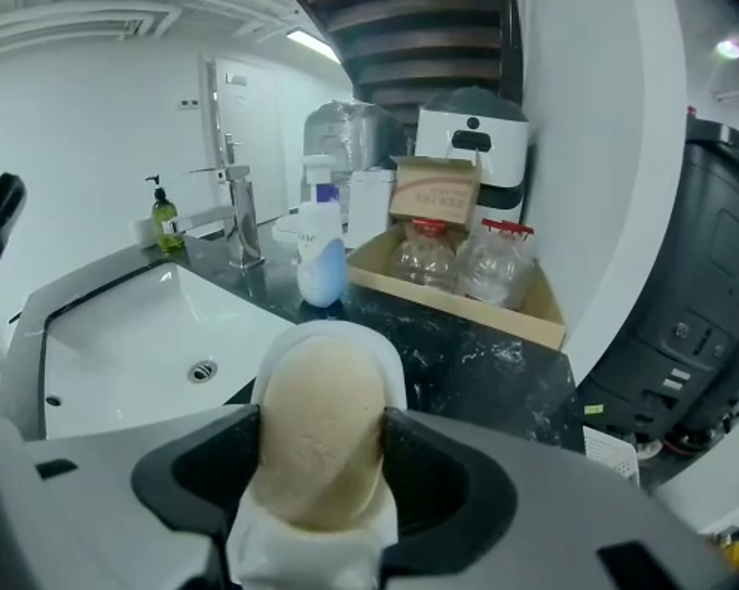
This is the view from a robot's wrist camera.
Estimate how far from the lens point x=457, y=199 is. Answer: I'd say 30.8 inches.
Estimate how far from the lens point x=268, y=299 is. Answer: I'd say 11.2 inches.
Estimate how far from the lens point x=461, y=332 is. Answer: I'd say 10.1 inches.
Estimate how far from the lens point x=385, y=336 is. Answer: I'd say 9.5 inches.
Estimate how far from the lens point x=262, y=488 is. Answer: I'd say 2.9 inches.
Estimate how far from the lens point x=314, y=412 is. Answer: I'd say 3.4 inches.
